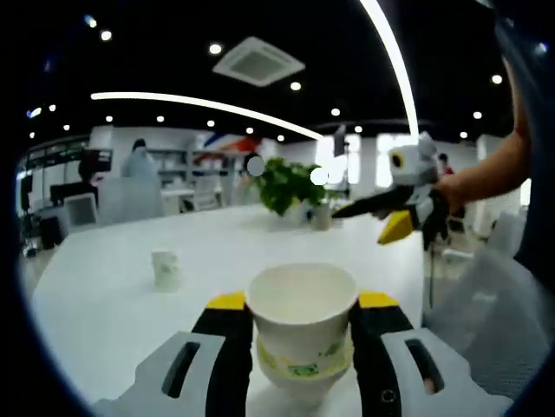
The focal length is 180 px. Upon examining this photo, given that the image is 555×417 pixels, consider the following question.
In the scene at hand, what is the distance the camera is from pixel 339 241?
0.639 m

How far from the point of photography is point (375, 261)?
47.4 cm

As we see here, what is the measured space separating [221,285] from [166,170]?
4.994 meters

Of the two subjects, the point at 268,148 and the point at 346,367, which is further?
the point at 268,148

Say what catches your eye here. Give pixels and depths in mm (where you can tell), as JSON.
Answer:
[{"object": "counter", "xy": [113, 295]}, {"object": "held paper cups", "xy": [303, 334], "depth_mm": 69}]

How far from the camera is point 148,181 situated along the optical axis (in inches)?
32.59

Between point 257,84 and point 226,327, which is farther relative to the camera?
point 257,84

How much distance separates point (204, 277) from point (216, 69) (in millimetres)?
2662

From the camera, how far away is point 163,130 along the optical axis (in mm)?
3643

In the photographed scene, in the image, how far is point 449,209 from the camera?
22.3 cm

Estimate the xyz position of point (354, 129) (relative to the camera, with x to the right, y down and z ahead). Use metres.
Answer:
(1.747, -2.574, 5.030)

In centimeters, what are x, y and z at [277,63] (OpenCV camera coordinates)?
(-24.1, -189.0, 176.1)

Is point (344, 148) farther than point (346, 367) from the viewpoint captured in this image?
Yes

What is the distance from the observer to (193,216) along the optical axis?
3.065 ft

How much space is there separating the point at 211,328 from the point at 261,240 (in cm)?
56.7

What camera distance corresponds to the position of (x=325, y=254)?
0.527m

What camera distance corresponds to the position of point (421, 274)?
0.375m
